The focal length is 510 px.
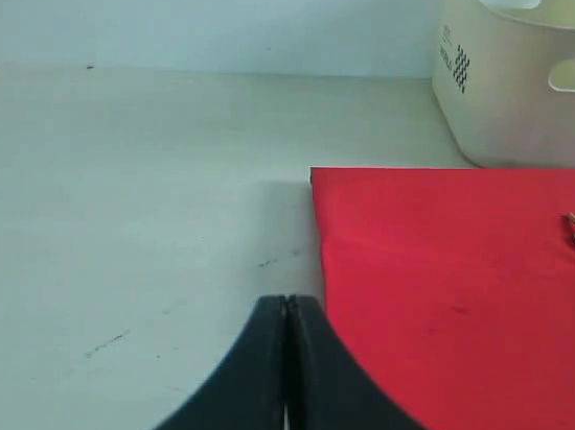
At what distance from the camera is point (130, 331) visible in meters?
0.331

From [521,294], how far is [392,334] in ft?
0.327

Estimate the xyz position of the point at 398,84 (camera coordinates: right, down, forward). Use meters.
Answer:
(0.143, -0.168, 0.656)

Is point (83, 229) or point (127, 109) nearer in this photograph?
point (83, 229)

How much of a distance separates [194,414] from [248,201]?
371 mm

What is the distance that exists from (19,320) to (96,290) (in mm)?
49

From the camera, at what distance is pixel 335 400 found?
7.6 cm

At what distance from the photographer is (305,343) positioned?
0.093m

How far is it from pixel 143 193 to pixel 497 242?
0.289 metres

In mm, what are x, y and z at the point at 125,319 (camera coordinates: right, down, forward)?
(-105, 68, 338)

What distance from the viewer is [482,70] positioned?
461mm

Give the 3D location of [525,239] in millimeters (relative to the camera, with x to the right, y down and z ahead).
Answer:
(179, 18, 393)

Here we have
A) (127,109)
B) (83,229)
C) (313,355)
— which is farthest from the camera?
(127,109)

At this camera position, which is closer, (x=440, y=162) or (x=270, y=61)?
(x=440, y=162)

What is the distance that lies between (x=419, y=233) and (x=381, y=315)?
0.091 m

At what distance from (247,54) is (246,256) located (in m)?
0.350

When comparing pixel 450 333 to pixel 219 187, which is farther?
pixel 219 187

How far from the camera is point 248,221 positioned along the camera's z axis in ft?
1.377

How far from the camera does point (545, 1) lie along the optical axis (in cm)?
61.5

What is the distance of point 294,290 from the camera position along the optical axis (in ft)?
1.177

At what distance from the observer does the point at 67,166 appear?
18.51 inches

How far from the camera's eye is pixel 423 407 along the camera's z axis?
11.08 inches

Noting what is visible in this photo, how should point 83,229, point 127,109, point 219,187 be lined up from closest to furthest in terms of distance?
point 83,229 → point 219,187 → point 127,109
